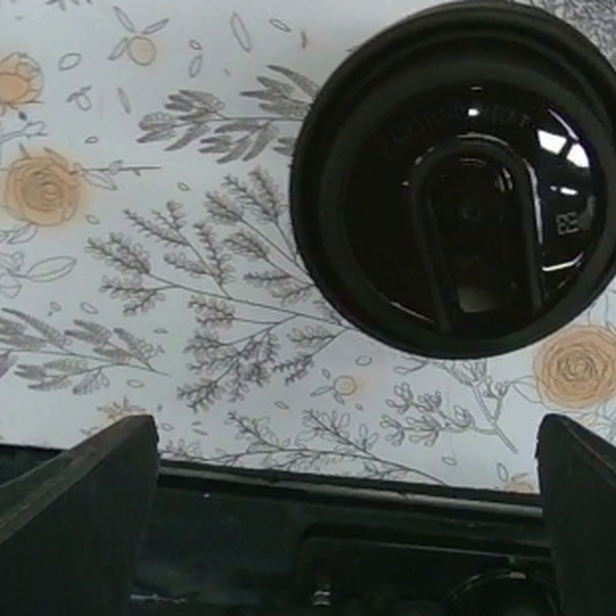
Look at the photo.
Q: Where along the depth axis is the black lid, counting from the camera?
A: 18.0 cm
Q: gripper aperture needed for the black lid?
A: 8.5 cm
